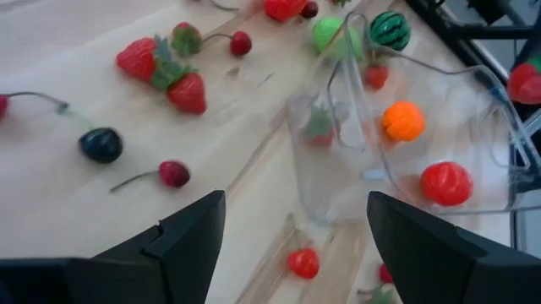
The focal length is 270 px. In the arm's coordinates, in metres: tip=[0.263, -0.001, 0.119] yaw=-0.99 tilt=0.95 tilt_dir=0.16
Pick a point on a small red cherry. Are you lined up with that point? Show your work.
Small red cherry: pixel (308, 15)
Spot straight below the gripper: (204, 246)
Gap right in the picture ~ 0.099 m
Gap up in the picture ~ 0.304 m
Picture right, in the arm's axes = (cos(yaw), sin(yaw)) = (cos(-0.99), sin(-0.99)) = (0.549, -0.836)
Picture up, in the arm's axes = (-sin(yaw), cos(yaw)) = (0.836, 0.549)
Move = gap right * picture right + gap up * picture up = 0.099 * (0.549, -0.836) + 0.304 * (0.836, 0.549) = (0.308, 0.084) m
Goal = tip + move = (0.263, -0.001) + (0.308, 0.084) = (0.571, 0.083) m
Distance to move = sqrt(0.308**2 + 0.084**2) = 0.319 m
Lined up (within 0.02 m)? 0.319 >= 0.02, so no
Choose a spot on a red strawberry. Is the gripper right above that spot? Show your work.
Red strawberry: pixel (136, 63)
Spot straight below the gripper: (204, 246)
Gap right in the picture ~ -0.076 m
Gap up in the picture ~ 0.124 m
Picture right, in the arm's axes = (cos(yaw), sin(yaw)) = (cos(-0.99), sin(-0.99)) = (0.549, -0.836)
Picture up, in the arm's axes = (-sin(yaw), cos(yaw)) = (0.836, 0.549)
Move = gap right * picture right + gap up * picture up = -0.076 * (0.549, -0.836) + 0.124 * (0.836, 0.549) = (0.062, 0.132) m
Goal = tip + move = (0.263, -0.001) + (0.062, 0.132) = (0.325, 0.131) m
Distance to move = sqrt(0.062**2 + 0.132**2) = 0.146 m
Lined up (within 0.02 m)? 0.146 >= 0.02, so no
